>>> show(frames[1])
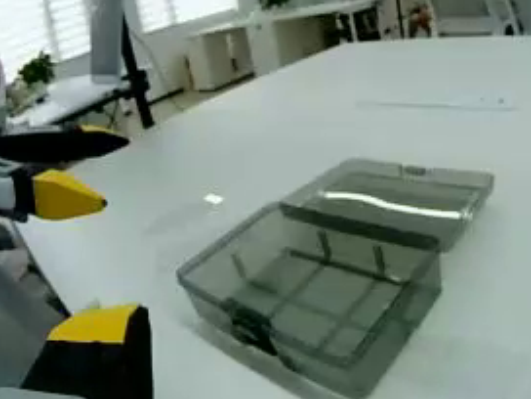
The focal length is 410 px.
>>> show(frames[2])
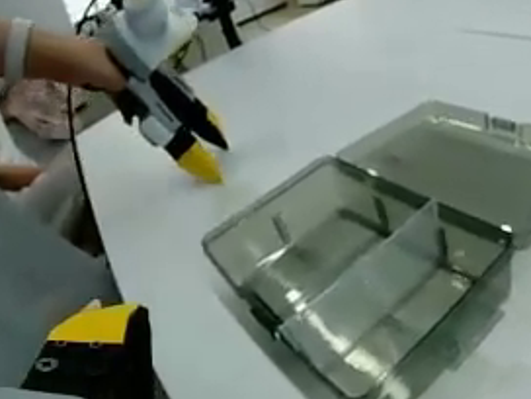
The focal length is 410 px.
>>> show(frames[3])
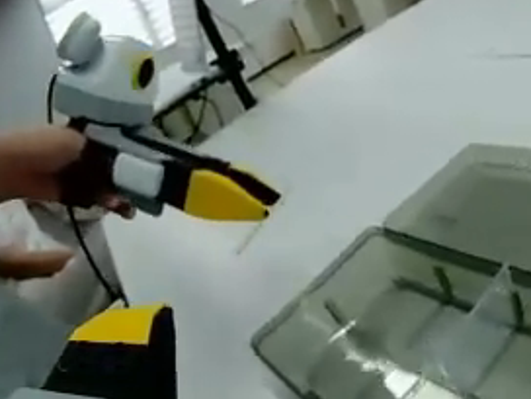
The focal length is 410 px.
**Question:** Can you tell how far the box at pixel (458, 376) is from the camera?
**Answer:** 180 millimetres

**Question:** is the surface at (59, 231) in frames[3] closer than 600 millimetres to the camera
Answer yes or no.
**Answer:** No

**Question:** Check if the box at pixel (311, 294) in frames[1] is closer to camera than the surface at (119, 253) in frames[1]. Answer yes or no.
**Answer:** Yes

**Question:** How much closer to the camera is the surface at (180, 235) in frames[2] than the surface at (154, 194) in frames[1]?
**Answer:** 206 millimetres

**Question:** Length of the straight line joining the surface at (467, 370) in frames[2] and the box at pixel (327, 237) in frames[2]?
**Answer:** 147 millimetres

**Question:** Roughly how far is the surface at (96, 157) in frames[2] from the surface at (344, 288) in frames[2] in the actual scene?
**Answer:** 554 millimetres

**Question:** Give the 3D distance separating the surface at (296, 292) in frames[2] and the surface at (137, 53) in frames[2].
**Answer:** 244 millimetres

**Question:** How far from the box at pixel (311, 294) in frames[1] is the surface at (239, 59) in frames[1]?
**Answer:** 5017 millimetres

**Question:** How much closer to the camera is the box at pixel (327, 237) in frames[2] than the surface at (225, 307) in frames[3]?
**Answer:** 65 millimetres

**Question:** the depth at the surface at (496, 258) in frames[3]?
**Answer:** 211 millimetres

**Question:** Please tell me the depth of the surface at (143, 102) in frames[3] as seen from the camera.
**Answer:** 297 millimetres

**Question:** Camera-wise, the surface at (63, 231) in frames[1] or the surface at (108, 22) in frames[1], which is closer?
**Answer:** The surface at (63, 231) in frames[1]

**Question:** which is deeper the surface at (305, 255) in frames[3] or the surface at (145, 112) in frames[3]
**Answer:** The surface at (305, 255) in frames[3]

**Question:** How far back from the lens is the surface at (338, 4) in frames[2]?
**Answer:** 931 millimetres

